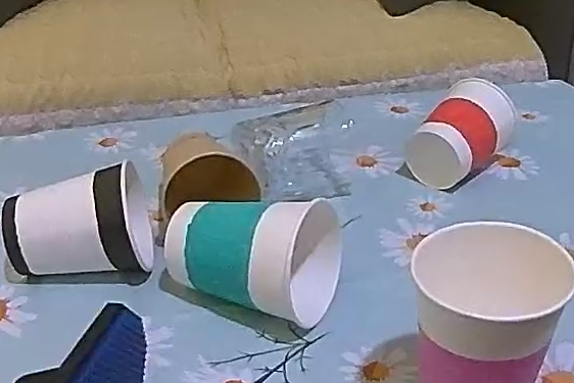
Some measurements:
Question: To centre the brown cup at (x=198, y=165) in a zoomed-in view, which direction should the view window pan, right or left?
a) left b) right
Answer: a

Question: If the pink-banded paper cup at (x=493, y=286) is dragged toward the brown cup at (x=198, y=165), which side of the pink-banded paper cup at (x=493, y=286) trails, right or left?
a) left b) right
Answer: b

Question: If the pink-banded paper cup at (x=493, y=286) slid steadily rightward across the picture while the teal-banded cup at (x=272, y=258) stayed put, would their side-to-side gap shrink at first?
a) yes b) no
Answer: b

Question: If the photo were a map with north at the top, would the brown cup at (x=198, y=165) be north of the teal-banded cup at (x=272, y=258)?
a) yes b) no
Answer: a

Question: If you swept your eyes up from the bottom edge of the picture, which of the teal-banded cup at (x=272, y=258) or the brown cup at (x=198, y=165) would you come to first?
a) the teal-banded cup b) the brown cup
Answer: a

